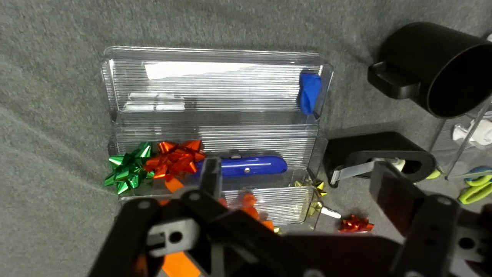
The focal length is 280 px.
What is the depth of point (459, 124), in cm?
46.5
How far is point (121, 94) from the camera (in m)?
0.331
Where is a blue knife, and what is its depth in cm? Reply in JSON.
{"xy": [254, 166], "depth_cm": 36.0}
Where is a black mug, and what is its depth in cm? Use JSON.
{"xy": [418, 62], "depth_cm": 30.0}
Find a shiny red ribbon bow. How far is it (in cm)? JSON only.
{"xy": [174, 158], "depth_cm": 31.2}
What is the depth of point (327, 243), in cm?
9.2
